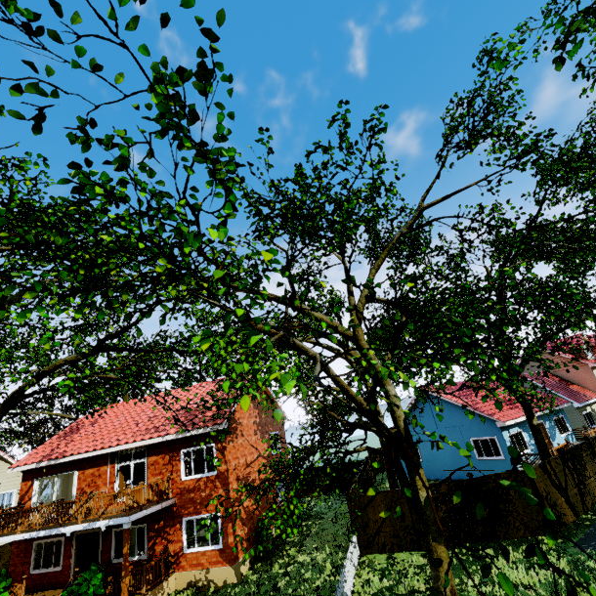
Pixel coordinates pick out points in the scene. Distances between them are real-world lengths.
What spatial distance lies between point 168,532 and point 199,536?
2085mm

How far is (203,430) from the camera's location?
623 inches

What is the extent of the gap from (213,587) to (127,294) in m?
16.1

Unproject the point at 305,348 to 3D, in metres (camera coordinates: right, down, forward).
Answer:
(0.14, 0.93, 5.85)

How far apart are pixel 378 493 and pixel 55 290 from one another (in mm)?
16361

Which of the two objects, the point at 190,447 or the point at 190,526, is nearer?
the point at 190,447

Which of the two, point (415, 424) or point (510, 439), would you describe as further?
point (510, 439)

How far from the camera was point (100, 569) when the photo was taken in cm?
1310

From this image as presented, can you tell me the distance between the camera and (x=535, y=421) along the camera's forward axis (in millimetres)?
16774

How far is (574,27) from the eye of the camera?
373cm

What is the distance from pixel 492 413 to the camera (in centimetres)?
2178

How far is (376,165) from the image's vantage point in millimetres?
6599

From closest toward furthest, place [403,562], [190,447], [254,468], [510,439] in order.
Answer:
[403,562]
[190,447]
[254,468]
[510,439]

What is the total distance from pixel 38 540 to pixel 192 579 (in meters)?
9.43

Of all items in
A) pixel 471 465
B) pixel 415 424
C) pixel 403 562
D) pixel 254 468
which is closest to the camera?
pixel 471 465

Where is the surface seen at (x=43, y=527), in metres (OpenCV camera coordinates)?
(-11.87, 10.67, 14.78)

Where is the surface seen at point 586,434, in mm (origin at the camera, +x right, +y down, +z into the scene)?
(20998, 9878, 22612)

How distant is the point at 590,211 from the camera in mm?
11489

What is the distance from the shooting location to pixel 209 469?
17.5 metres

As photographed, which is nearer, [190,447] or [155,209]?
[155,209]

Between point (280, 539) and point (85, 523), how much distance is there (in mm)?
10303

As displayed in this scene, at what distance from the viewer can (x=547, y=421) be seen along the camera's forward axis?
24265 millimetres

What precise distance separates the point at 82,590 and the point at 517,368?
54.1ft
